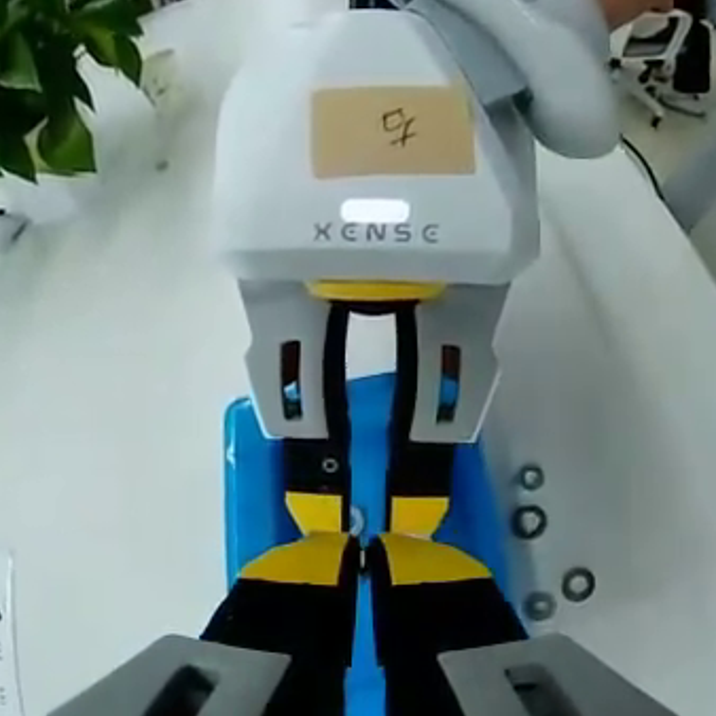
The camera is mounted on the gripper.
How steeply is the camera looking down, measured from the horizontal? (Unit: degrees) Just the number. 60
